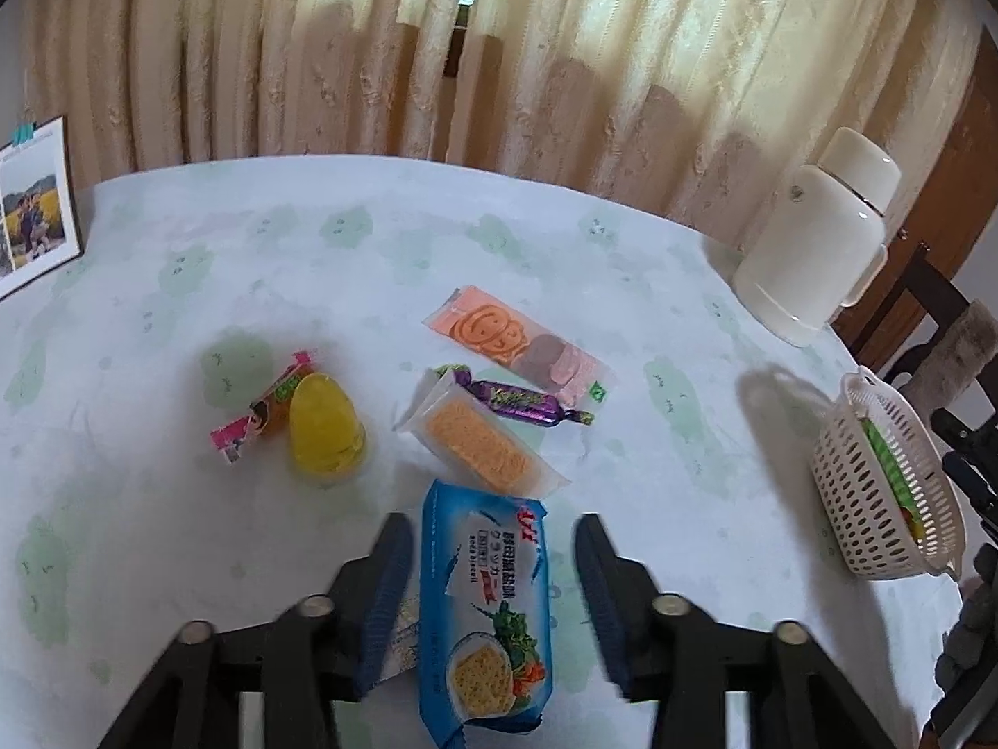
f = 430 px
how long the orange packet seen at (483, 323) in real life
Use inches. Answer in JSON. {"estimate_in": 4.6}
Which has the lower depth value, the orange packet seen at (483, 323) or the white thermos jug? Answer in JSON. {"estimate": "orange packet"}
